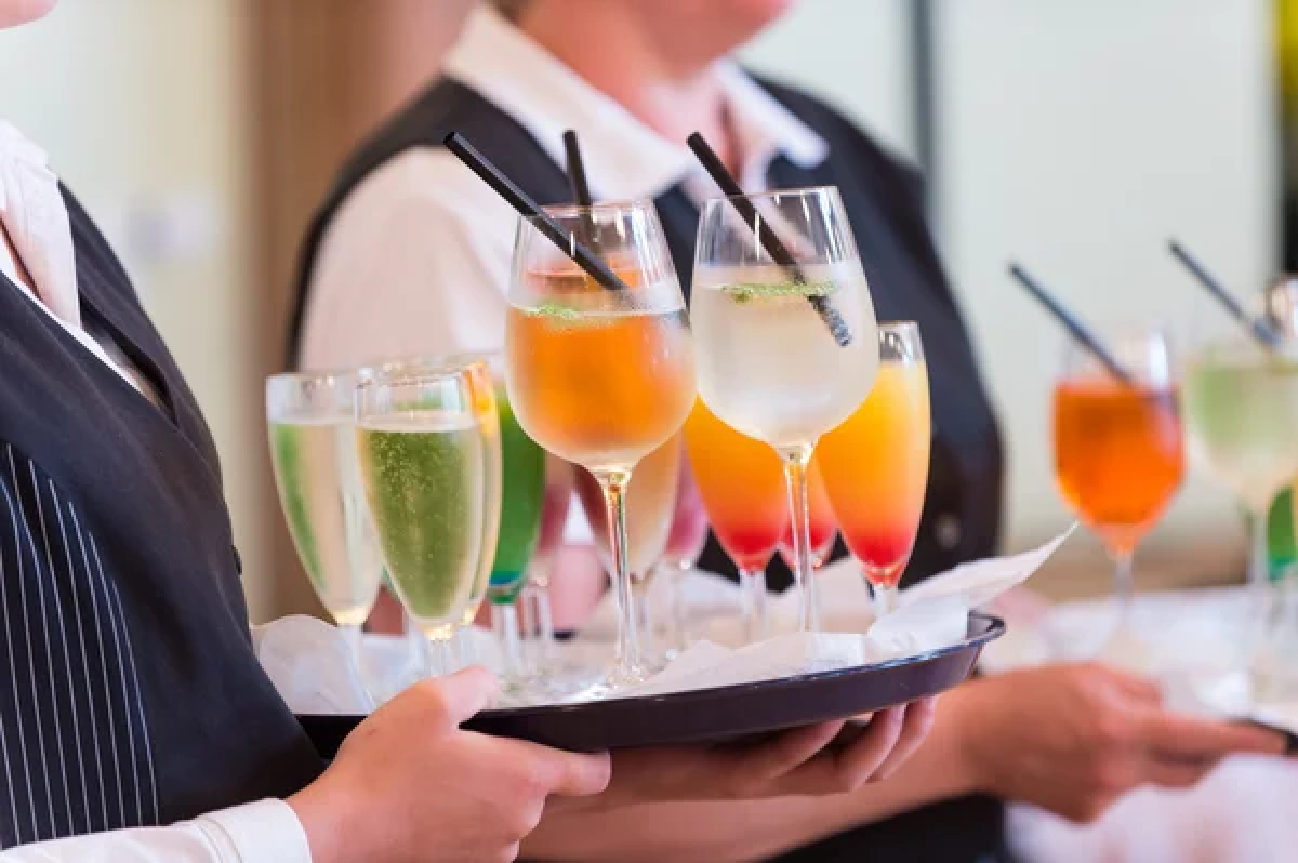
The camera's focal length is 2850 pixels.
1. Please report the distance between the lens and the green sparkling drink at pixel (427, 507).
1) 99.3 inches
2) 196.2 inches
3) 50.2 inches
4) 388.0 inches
3
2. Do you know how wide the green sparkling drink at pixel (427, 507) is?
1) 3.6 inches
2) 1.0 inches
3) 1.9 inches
3
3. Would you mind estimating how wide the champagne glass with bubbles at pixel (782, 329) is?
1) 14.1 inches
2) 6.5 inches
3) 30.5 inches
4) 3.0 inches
4
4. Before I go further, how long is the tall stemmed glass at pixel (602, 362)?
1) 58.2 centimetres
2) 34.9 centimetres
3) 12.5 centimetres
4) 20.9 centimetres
4
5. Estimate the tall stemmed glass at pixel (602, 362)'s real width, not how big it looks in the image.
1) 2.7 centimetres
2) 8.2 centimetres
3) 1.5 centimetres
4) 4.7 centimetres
2
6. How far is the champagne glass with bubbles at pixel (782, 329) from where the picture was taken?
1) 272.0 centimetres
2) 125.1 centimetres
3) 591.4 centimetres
2
